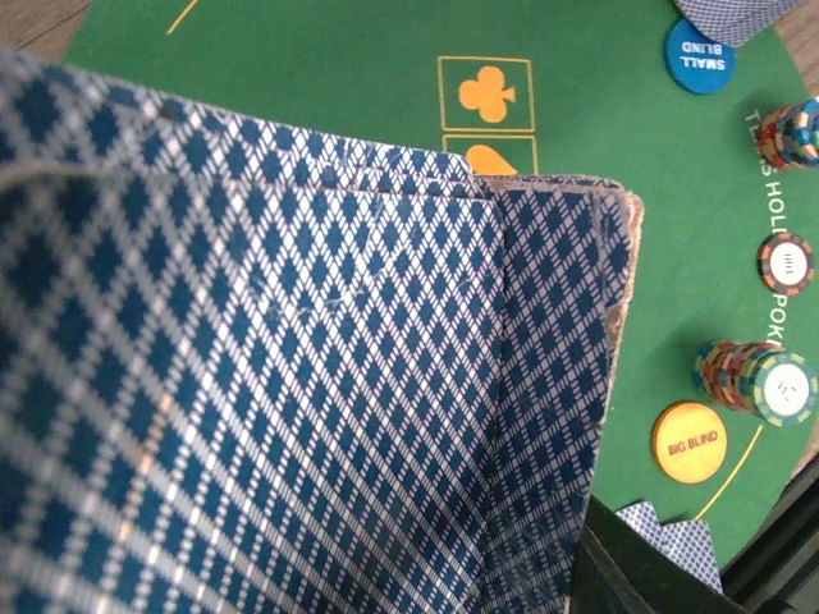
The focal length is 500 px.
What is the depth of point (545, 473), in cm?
6.8
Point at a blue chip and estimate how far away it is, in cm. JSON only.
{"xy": [700, 63], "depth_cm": 31.0}
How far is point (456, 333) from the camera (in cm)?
6.5
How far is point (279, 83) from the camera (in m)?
0.27
